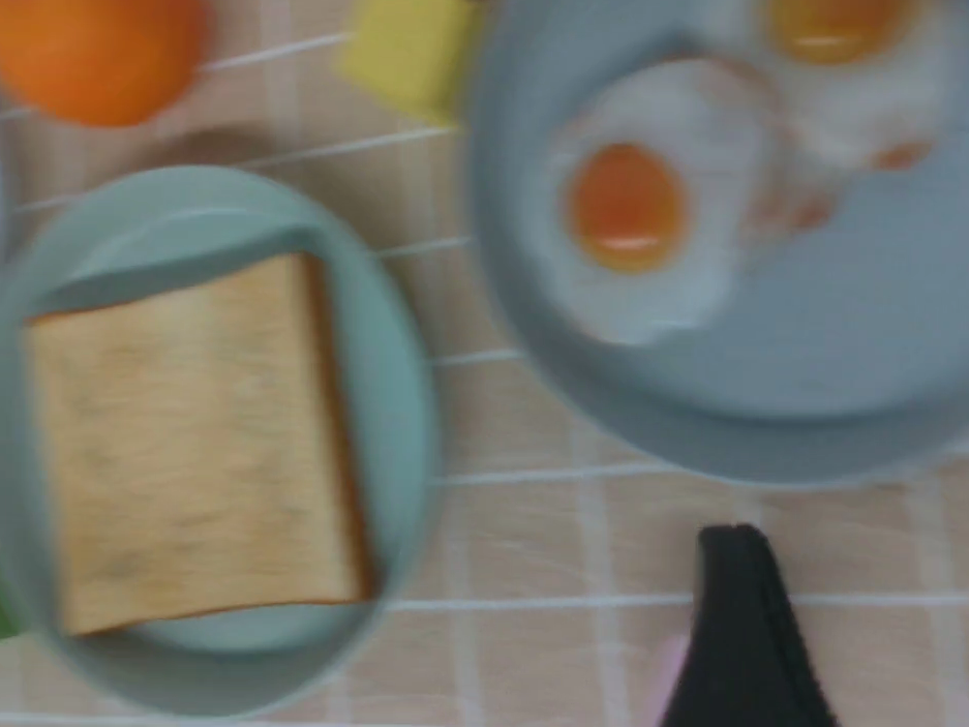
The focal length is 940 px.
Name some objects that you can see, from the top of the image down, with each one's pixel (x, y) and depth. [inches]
fried egg: [654, 201]; 10.8 in
slice of bread: [195, 454]; 12.6 in

